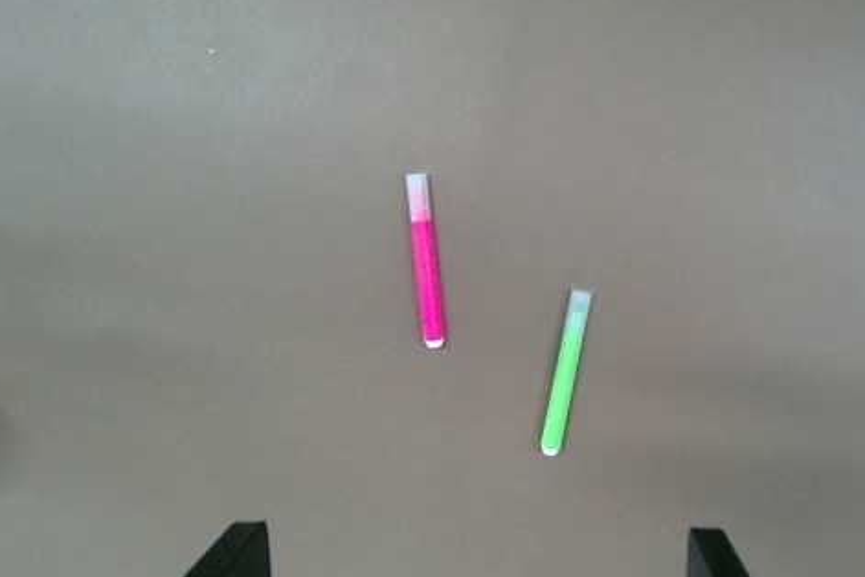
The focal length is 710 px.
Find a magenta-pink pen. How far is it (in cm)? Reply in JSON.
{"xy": [425, 247], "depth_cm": 53.5}
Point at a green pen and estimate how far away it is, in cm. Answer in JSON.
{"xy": [579, 300], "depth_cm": 54.6}
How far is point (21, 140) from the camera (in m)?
0.534
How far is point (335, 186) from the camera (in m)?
0.539
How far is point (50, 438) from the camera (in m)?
0.567
